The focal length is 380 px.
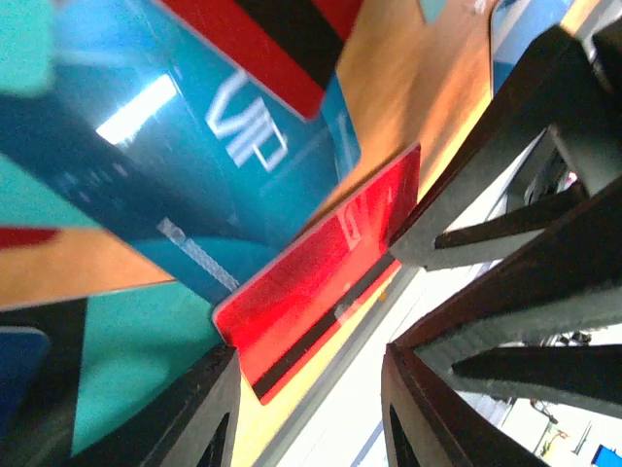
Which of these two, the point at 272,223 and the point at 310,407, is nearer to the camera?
the point at 272,223

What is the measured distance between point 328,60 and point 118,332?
0.067m

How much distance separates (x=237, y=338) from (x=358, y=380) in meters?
0.099

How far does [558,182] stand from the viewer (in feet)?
0.885

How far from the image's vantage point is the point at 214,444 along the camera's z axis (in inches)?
3.23

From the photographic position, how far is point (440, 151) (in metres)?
0.142

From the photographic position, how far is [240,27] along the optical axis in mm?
61

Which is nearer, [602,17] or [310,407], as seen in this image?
[310,407]

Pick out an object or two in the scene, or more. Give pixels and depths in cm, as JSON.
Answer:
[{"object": "red striped card", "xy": [320, 276], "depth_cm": 11.4}]

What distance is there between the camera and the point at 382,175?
0.116 meters

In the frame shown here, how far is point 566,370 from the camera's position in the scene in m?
0.084

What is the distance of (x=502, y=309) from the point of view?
6.9 cm

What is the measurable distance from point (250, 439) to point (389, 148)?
0.338ft

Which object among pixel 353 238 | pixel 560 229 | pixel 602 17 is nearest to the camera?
pixel 560 229

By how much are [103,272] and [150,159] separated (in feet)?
0.068

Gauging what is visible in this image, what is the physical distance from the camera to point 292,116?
7.7cm

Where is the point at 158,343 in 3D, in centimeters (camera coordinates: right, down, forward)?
(-3.1, 2.3, 7.8)

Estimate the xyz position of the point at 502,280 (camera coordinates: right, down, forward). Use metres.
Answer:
(0.037, 0.009, 0.072)
